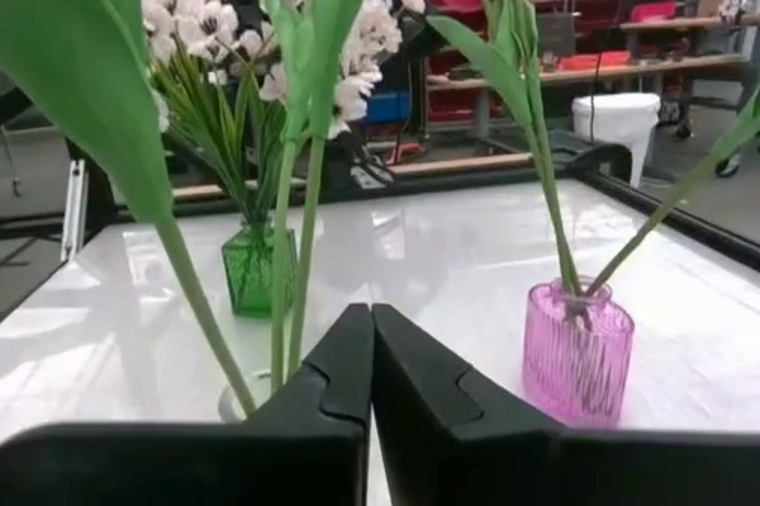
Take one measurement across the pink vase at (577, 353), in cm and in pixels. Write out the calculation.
Real size ~ 6.2 cm
Edge pixels: (524, 349), (630, 358)
Apparent size = sqrt((630 - 524)**2 + (358 - 349)**2) = 106 px
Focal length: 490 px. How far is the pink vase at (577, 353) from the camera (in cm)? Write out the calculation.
Distance from the camera = focal length * real size / apparent size = 490 * 6.2 / 106 = 28.7 cm
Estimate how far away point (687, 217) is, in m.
0.531
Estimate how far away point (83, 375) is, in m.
0.385
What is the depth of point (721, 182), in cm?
295.7
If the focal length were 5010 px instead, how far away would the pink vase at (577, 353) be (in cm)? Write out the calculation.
Distance from the camera = focal length * real size / apparent size = 5010 * 6.2 / 106 = 293.0 cm
